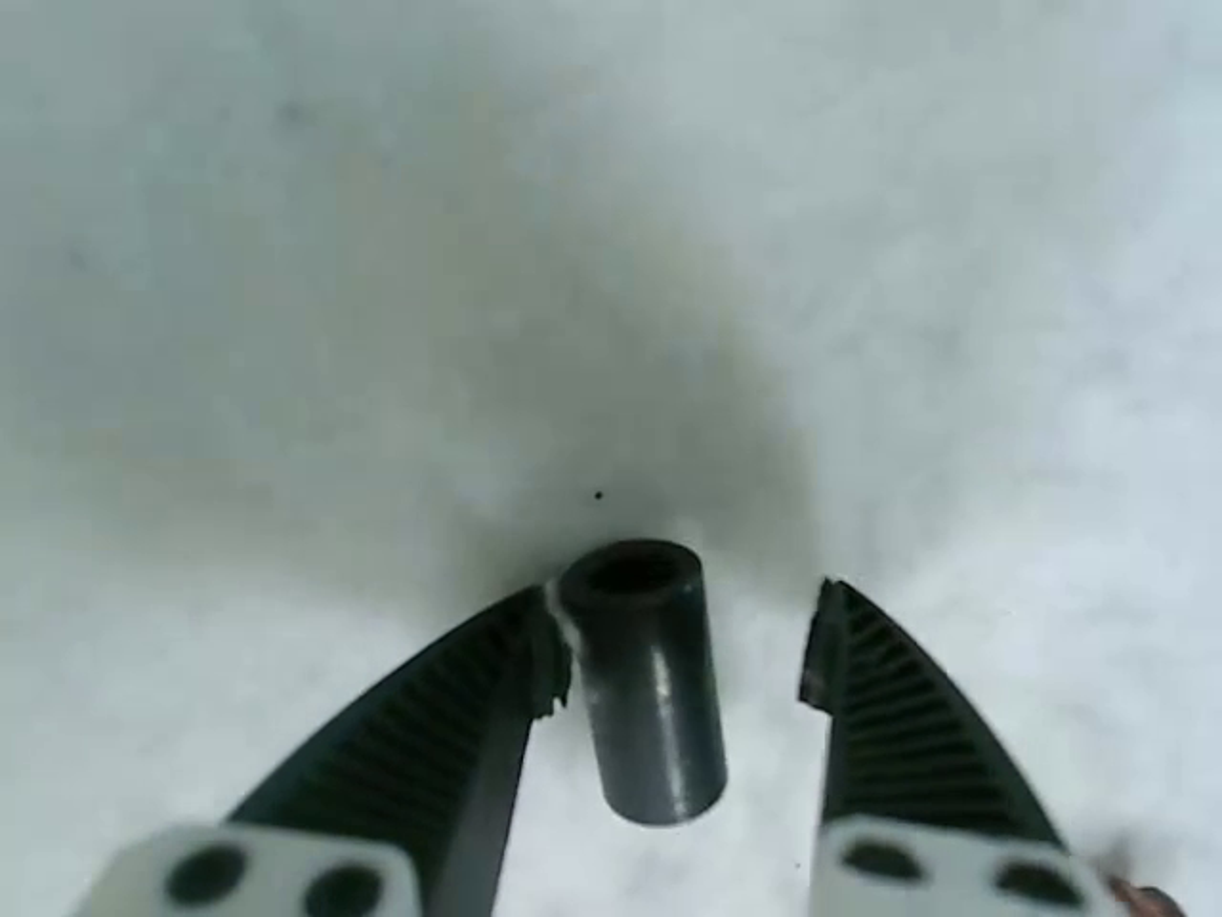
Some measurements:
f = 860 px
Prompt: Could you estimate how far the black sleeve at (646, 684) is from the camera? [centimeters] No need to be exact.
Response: 13 cm.

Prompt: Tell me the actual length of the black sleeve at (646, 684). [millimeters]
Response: 46 mm.

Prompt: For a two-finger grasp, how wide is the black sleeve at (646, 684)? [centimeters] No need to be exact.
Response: 2 cm.

